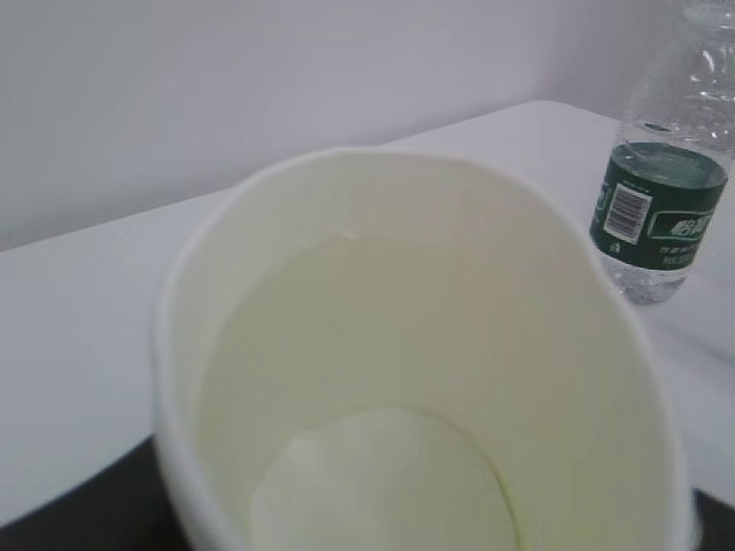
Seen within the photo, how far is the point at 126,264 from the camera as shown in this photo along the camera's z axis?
35.1 cm

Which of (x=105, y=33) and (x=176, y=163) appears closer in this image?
(x=105, y=33)

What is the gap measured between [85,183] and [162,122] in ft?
0.221

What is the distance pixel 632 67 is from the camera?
0.790 m

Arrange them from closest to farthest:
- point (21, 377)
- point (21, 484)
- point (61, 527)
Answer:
point (61, 527)
point (21, 484)
point (21, 377)

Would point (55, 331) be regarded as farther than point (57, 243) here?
No

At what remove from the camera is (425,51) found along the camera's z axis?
53.2 centimetres

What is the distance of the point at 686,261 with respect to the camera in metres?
0.309

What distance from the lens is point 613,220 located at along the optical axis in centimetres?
31.0

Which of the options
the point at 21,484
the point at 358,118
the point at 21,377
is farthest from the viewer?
the point at 358,118

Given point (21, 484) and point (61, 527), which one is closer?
point (61, 527)

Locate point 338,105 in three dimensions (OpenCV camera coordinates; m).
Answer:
(-0.026, -0.134, 0.499)

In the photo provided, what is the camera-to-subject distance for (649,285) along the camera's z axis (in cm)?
32.0

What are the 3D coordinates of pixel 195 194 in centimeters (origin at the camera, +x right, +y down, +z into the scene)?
(-13.8, -5.0, 45.4)

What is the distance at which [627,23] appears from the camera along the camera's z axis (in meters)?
0.729

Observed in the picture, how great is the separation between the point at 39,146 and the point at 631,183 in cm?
35.3

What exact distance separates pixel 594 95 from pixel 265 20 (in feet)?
1.704

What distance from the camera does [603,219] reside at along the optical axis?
317 mm

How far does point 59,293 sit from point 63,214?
9.4 centimetres

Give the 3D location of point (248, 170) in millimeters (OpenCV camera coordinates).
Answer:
(-100, -73, 474)

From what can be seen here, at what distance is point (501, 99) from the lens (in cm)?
64.1

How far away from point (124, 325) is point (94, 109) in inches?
6.19

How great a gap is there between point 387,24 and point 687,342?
34.4 centimetres
